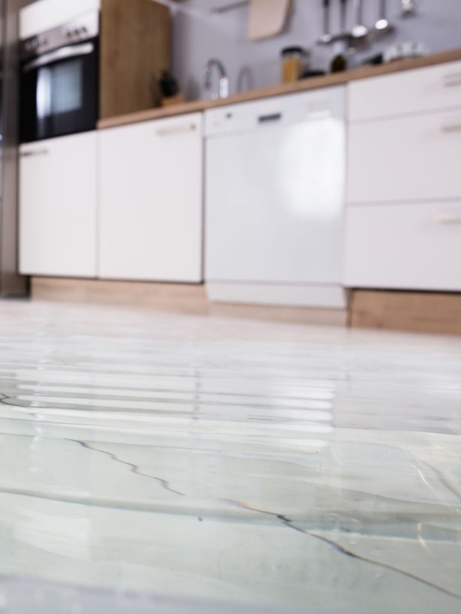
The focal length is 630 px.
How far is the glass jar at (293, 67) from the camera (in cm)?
273.4
